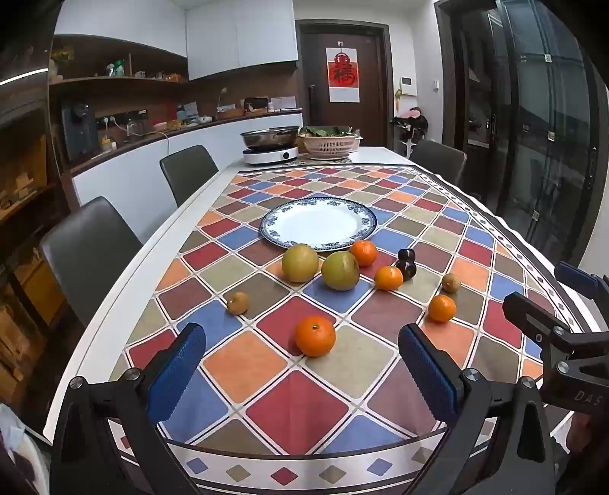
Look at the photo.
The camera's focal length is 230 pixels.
Query: What depth does the camera see the point at 235,443 at? Give it in millimetres. Answer in a sentence.
Result: In camera coordinates, the point at 235,443 has a depth of 147 mm.
Query: in the picture how much farther away the blue-rimmed porcelain plate @ 318,225 is than the glossy checkered tablecloth @ 297,411
Give it in millimetres. Answer in a sentence.
Result: The blue-rimmed porcelain plate @ 318,225 is more remote from the camera than the glossy checkered tablecloth @ 297,411 by 266 mm.
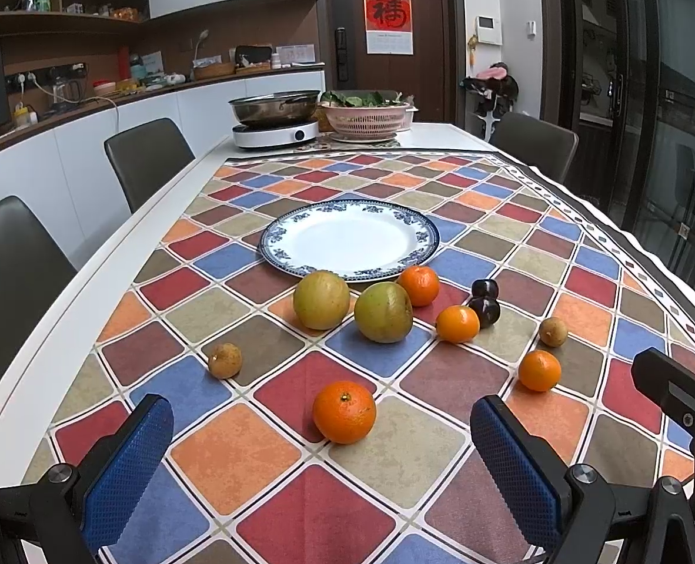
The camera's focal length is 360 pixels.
Query: What depth does the camera see the mandarin @ 344,412 at? Give it in millimetres. Answer in a sentence.
Result: In camera coordinates, the mandarin @ 344,412 has a depth of 206 mm.
Query: in the picture how much farther away the bare plate @ 349,240 is than the point at 291,527
Give it in millimetres. Answer in a sentence.
Result: The bare plate @ 349,240 is more remote from the camera than the point at 291,527 by 279 mm.
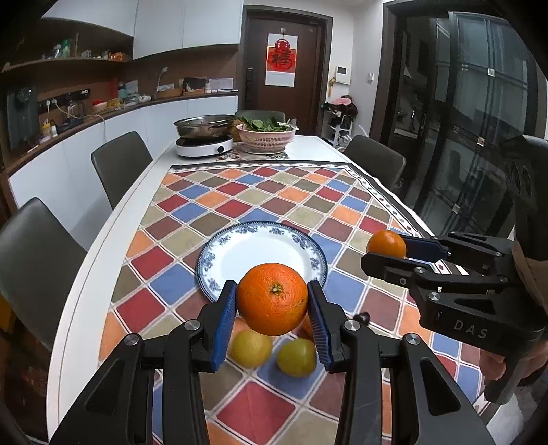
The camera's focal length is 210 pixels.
Query: What depth does the camera see the checkered tablecloth @ 240,199 at? Give it in millimetres. Answer in a sentence.
Result: In camera coordinates, the checkered tablecloth @ 240,199 has a depth of 528 mm.
Query: in the picture how much farther away the cooker @ 204,137 is than the large orange @ 272,299
Give it in millimetres. Answer in a sentence.
Result: The cooker @ 204,137 is more remote from the camera than the large orange @ 272,299 by 629 mm.
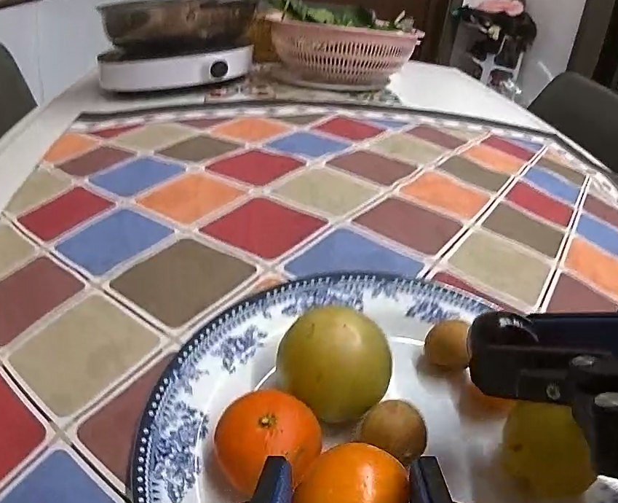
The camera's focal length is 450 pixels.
Query: What depth does the camera see the smaller tangerine @ 268,441 at? Give it in millimetres. Answer in a sentence.
Result: In camera coordinates, the smaller tangerine @ 268,441 has a depth of 141 mm.
Query: in the picture how much farther away the point at 237,25 is than the brown kiwi-like fruit @ 394,431
Give it in millimetres. Answer in a sentence.
Result: The point at 237,25 is more remote from the camera than the brown kiwi-like fruit @ 394,431 by 451 mm.
